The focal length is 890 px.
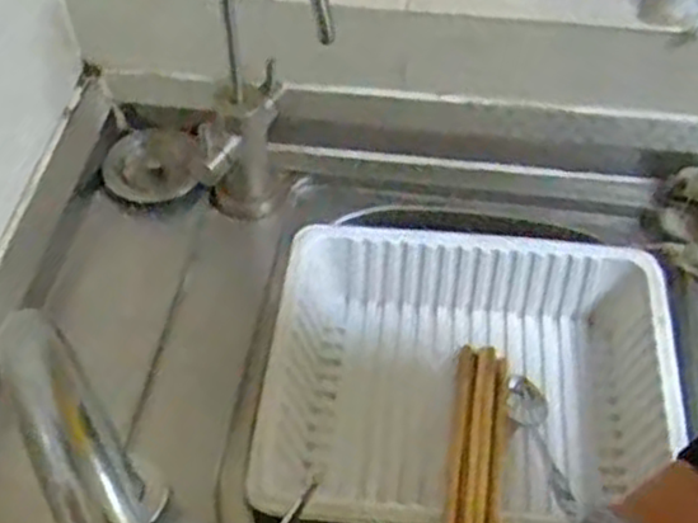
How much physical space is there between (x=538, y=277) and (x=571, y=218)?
0.06 meters

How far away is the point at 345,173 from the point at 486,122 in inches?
5.09

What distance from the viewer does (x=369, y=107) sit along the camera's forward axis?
751 mm

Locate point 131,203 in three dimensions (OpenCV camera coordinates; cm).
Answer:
(-17.6, -4.7, 73.1)

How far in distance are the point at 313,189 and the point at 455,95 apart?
0.15 metres

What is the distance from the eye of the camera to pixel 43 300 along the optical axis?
0.69m

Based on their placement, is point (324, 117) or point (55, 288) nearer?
point (55, 288)

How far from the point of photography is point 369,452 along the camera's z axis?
708 mm

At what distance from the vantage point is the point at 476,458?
0.62 meters

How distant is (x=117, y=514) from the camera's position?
266 mm

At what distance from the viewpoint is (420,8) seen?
67.5cm

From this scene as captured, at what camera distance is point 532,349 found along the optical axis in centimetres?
76.5

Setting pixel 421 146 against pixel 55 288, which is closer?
pixel 55 288

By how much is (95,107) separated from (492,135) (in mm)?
337

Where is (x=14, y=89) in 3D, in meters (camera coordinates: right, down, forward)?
(-0.239, -0.124, 0.647)

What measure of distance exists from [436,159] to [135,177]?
25.4cm

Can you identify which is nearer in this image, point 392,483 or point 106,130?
point 392,483

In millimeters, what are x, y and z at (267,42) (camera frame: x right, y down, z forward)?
(-66, -177, 720)

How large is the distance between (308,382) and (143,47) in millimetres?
304

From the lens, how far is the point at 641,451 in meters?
0.63

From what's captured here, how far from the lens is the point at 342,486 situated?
0.68 meters
